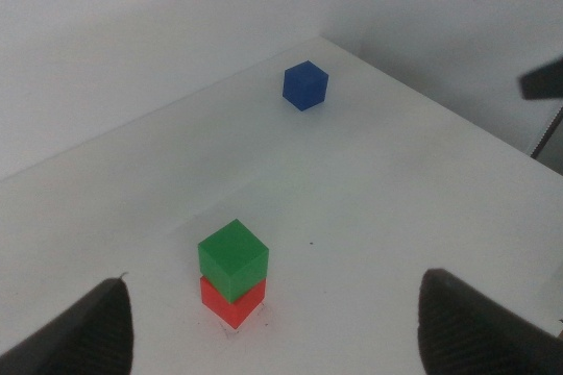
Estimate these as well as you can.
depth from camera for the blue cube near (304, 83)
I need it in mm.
728mm.
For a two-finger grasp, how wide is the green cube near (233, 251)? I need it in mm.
66mm.
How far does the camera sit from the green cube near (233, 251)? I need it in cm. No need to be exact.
45cm.
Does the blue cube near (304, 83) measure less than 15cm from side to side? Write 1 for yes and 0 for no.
1
